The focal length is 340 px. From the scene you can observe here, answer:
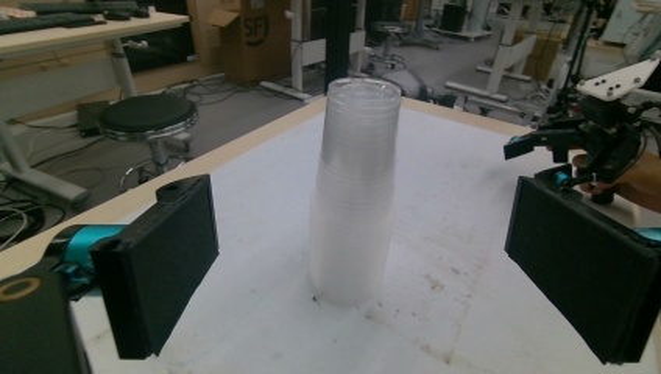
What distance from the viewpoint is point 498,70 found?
2.56 m

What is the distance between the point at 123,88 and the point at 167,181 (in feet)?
5.03

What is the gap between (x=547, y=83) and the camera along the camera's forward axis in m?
2.90

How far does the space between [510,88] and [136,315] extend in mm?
3247

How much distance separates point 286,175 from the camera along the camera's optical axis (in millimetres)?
472

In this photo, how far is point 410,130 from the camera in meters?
0.62

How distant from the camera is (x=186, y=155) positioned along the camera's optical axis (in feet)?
5.68

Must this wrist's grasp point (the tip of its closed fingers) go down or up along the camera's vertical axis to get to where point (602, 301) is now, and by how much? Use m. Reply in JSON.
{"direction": "down", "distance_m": 0.017}

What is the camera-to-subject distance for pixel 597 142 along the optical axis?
1.289 feet

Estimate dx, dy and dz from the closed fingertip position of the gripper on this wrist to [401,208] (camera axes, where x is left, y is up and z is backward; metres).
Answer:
(-0.079, -0.019, -0.311)

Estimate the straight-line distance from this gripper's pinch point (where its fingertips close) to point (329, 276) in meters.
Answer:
0.19

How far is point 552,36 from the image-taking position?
2823 mm

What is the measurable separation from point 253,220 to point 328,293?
0.448 ft

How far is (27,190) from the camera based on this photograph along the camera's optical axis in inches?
57.36

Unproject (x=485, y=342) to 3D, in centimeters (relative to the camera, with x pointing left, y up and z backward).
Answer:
(-12.8, -12.8, -27.9)

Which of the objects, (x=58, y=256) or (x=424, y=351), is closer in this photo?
(x=58, y=256)

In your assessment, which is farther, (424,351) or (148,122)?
(148,122)

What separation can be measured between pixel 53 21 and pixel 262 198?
1463 mm

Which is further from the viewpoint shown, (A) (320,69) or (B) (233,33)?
(A) (320,69)

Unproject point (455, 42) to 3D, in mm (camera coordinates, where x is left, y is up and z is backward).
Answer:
(-1567, 1809, -4218)

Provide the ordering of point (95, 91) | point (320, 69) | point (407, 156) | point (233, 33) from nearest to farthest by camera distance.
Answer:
point (407, 156), point (95, 91), point (233, 33), point (320, 69)

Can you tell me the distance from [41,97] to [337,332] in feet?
5.66

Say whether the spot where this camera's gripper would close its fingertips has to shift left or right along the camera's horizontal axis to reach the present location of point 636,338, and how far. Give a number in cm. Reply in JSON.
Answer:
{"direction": "right", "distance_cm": 5.0}

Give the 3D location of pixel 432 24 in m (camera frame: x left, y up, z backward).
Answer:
(-1.369, 2.194, -4.530)

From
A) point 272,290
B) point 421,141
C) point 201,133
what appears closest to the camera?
point 272,290

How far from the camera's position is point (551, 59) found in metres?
2.89
